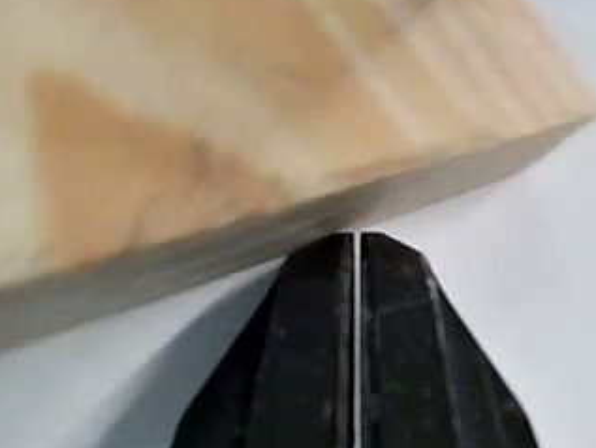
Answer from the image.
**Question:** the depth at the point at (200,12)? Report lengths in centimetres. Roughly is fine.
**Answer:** The depth is 8 centimetres.

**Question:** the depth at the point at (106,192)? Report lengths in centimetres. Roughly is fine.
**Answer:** The depth is 6 centimetres.

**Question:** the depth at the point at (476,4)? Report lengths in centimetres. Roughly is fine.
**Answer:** The depth is 11 centimetres.

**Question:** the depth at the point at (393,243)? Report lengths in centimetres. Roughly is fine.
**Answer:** The depth is 8 centimetres.

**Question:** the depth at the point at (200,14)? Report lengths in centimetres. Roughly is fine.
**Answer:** The depth is 8 centimetres.

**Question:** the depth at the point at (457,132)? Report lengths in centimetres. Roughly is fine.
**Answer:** The depth is 9 centimetres.

